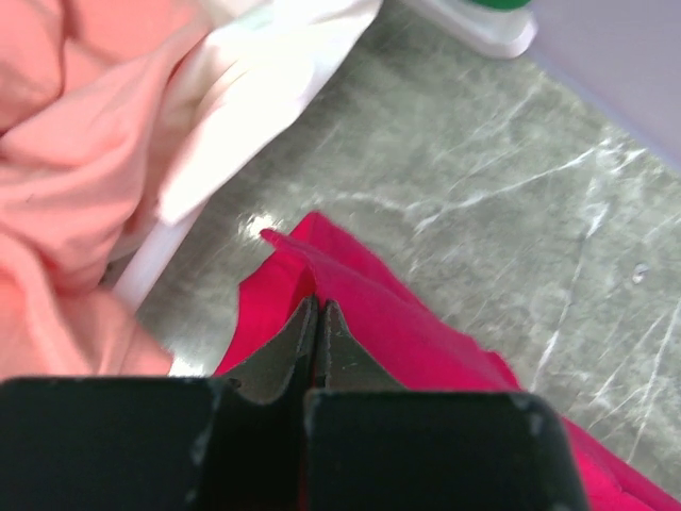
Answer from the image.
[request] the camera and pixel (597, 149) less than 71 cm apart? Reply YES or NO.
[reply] YES
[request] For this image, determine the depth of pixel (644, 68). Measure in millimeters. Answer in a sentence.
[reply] Pixel (644, 68) lies at roughly 285 mm from the camera.
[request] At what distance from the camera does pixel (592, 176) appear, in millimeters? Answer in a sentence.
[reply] From where the picture was taken, pixel (592, 176) is about 331 mm away.
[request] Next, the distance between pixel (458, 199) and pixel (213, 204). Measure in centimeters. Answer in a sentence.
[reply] Pixel (458, 199) and pixel (213, 204) are 18.0 cm apart.
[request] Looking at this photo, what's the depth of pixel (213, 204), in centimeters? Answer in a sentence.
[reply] The depth of pixel (213, 204) is 29.0 cm.
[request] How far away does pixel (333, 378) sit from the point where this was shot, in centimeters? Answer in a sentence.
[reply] Measured from the camera, pixel (333, 378) is 7.9 cm away.
